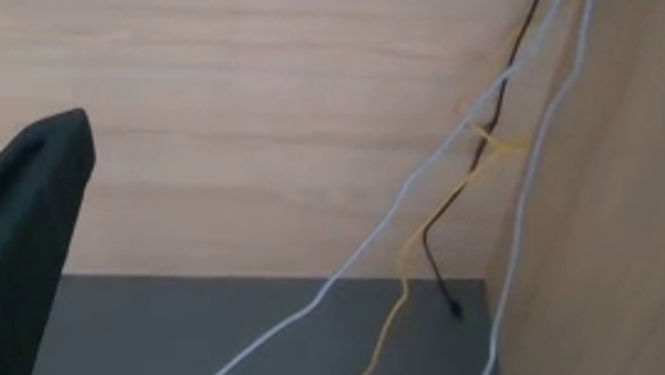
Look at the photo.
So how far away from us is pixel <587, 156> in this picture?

93.1 cm

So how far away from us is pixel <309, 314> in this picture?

128.2 cm

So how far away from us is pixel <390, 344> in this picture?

126.2 cm

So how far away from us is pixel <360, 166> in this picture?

115.7 cm

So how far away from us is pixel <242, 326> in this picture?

126.9 cm

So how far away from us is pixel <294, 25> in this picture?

98.0 cm

